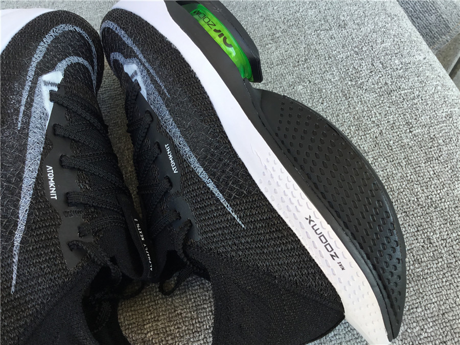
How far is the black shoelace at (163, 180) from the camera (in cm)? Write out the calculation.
Endpoints: (134, 82), (167, 279)
True size ~ 11.8 cm
Size in pixels = sqrt((167 - 134)**2 + (279 - 82)**2) = 200 px
Focal length ~ 410 px
Depth = focal length * true size / size in pixels = 410 * 11.8 / 200 = 24.2 cm
